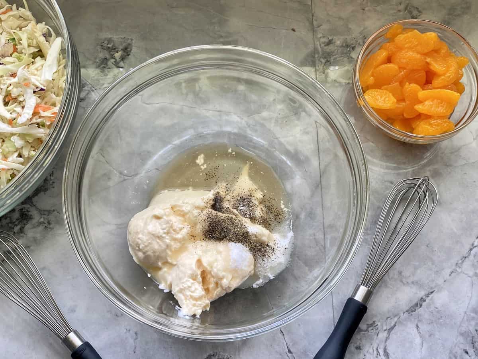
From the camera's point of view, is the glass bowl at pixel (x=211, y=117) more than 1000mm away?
No.
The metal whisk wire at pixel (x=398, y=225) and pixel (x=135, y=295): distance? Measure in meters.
Just about 0.231m.
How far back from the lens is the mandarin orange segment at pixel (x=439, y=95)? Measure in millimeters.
513mm.
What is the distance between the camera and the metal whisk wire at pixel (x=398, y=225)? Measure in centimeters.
The metal whisk wire at pixel (x=398, y=225) sits about 53.6cm away.
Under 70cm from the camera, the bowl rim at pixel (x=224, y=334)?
Yes.
